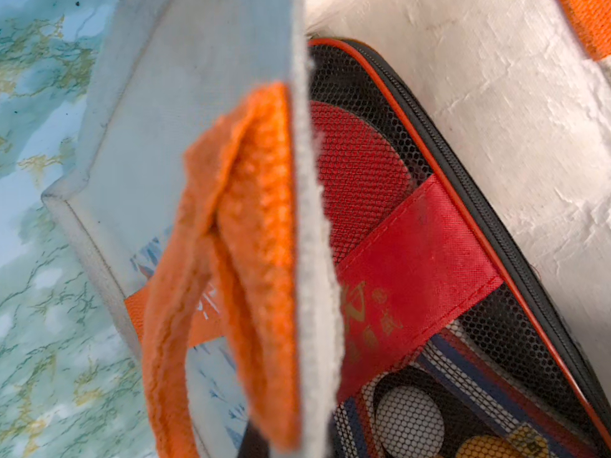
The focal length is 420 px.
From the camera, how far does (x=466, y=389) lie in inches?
10.33

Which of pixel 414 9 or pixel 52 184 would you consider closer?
pixel 414 9

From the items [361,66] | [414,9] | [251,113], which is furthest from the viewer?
[361,66]

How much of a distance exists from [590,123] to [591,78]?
2.2 cm

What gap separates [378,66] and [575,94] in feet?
0.293

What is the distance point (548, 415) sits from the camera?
0.248 meters

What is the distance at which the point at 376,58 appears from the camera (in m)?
0.226

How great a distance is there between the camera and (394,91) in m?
0.227

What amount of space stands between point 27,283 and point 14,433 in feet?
0.284

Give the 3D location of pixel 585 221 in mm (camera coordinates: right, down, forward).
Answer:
(142, -5, 235)

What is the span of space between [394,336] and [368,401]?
0.168 feet

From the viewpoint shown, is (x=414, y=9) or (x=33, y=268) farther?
(x=33, y=268)

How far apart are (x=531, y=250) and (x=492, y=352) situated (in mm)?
57

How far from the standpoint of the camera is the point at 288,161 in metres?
0.064

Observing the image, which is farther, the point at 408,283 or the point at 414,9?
the point at 408,283

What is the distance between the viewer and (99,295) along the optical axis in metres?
0.271

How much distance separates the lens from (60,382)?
0.860 ft

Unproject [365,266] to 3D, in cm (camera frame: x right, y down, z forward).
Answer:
(3.4, 2.0, 25.5)

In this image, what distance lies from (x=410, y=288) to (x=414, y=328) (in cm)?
2.2

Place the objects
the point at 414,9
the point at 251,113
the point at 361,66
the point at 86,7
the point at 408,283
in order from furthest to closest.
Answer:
the point at 86,7 → the point at 408,283 → the point at 361,66 → the point at 414,9 → the point at 251,113

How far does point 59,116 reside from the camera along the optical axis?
283mm

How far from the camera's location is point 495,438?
0.265 metres

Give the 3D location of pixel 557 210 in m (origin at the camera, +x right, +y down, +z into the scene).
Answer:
(0.131, -0.010, 0.238)
